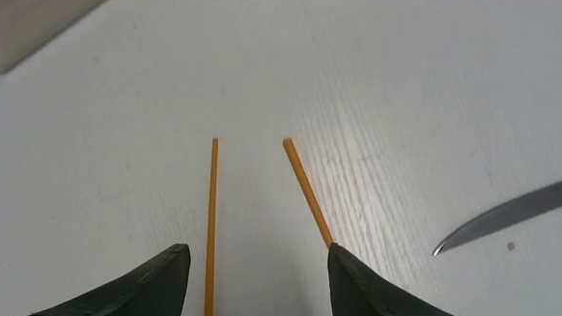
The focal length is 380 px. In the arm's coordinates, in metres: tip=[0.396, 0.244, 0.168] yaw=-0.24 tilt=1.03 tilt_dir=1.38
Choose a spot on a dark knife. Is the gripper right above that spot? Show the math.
Dark knife: at (559, 194)
Going straight down, the gripper lands at: (282, 261)
Gap right in the picture ~ 0.206 m
Gap up in the picture ~ 0.049 m
Picture right, in the arm's axes = (cos(yaw), sin(yaw)) = (cos(-0.24), sin(-0.24)) = (0.971, -0.238)
Picture up, in the arm's axes = (-sin(yaw), cos(yaw)) = (0.238, 0.971)
Move = gap right * picture right + gap up * picture up = 0.206 * (0.971, -0.238) + 0.049 * (0.238, 0.971) = (0.212, -0.001) m
New position = tip + move = (0.396, 0.244) + (0.212, -0.001) = (0.608, 0.243) m
Distance to move = sqrt(0.212**2 + (-0.001)**2) = 0.212 m
Lined up (within 0.02 m)? 0.212 >= 0.02, so no
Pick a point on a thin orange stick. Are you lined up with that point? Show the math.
Thin orange stick: at (289, 146)
Going straight down, the gripper lands at: (282, 261)
Gap right in the picture ~ 0.006 m
Gap up in the picture ~ 0.091 m
Picture right, in the arm's axes = (cos(yaw), sin(yaw)) = (cos(-0.24), sin(-0.24)) = (0.971, -0.238)
Picture up, in the arm's axes = (-sin(yaw), cos(yaw)) = (0.238, 0.971)
Move = gap right * picture right + gap up * picture up = 0.006 * (0.971, -0.238) + 0.091 * (0.238, 0.971) = (0.027, 0.087) m
New position = tip + move = (0.396, 0.244) + (0.027, 0.087) = (0.423, 0.331) m
Distance to move = sqrt(0.027**2 + 0.087**2) = 0.091 m
Lined up (within 0.02 m)? 0.091 >= 0.02, so no
